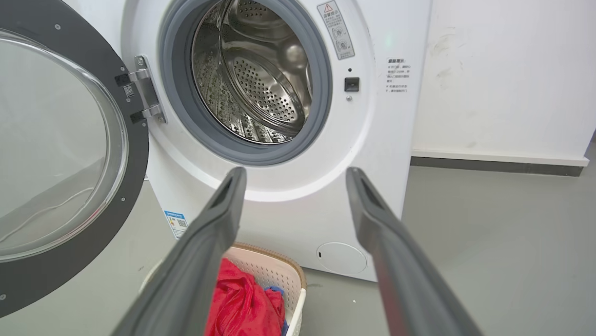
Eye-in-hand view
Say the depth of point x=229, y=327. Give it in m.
0.466 meters

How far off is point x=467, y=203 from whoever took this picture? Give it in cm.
83.1 centimeters

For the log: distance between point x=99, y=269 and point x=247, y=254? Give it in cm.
50.7 centimeters

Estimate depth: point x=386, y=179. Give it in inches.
17.4 inches

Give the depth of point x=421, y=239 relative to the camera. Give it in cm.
72.4 centimeters

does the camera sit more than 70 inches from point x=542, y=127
no

